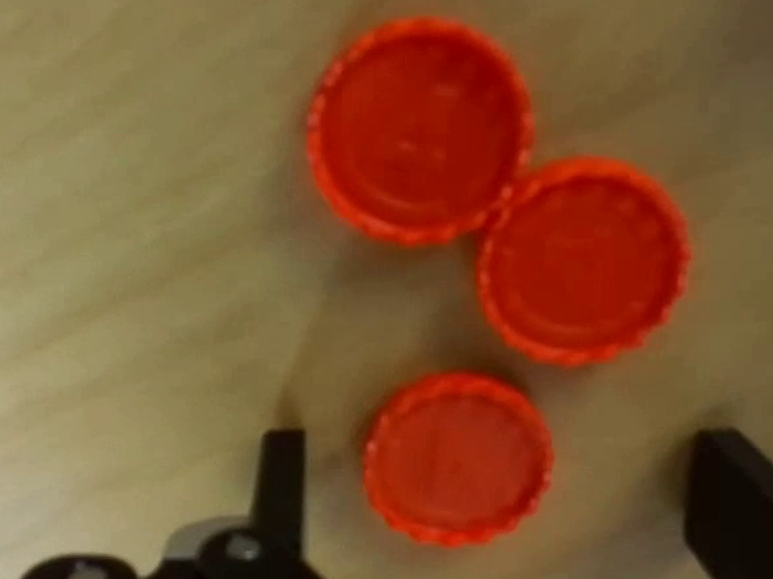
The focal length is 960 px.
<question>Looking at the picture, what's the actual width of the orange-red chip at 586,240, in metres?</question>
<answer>0.030 metres</answer>
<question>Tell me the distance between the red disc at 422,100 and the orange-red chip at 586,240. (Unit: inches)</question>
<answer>1.3 inches</answer>
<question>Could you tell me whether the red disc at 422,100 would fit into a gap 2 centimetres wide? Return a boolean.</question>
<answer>false</answer>
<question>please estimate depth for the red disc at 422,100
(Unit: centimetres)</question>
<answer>13.4 centimetres</answer>
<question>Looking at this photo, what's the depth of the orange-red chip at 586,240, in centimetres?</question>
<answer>14.1 centimetres</answer>
